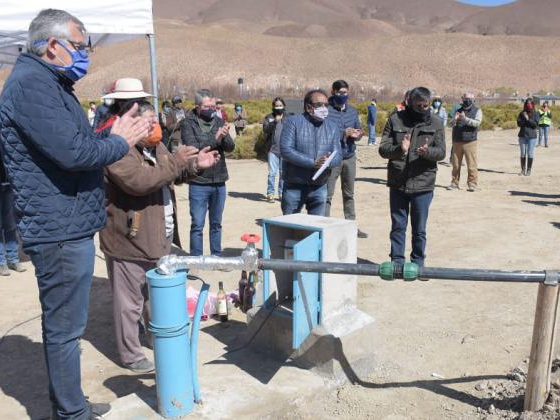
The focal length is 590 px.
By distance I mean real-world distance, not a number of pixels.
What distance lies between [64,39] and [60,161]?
64cm

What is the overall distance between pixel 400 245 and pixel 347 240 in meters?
2.08

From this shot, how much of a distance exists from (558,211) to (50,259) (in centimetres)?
901

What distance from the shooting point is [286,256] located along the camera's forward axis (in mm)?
4066

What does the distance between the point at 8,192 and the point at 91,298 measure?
1663 mm

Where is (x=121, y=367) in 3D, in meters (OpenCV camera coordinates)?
(-1.18, 1.17, 4.44)

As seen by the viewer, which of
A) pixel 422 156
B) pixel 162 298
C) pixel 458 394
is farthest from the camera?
pixel 422 156

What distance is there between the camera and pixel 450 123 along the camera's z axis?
28.3 m

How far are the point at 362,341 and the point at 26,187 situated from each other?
2.41 metres

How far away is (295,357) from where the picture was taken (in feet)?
13.8

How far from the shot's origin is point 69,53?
302cm

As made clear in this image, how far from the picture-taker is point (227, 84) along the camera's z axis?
75.7 meters

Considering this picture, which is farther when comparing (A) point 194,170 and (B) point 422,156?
(B) point 422,156

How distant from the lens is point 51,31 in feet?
9.71

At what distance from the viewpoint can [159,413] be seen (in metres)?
3.33

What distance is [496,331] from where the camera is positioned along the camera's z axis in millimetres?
4892

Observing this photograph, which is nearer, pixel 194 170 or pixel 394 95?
pixel 194 170

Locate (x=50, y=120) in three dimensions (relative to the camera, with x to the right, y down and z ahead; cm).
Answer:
(-108, -42, 283)

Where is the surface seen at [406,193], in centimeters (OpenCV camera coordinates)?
(127, -17, 582)

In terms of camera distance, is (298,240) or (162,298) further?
(298,240)

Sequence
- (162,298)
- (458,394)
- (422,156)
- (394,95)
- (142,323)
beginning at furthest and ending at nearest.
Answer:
(394,95)
(422,156)
(142,323)
(458,394)
(162,298)

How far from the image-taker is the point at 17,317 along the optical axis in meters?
5.51

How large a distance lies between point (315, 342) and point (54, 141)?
2.18m
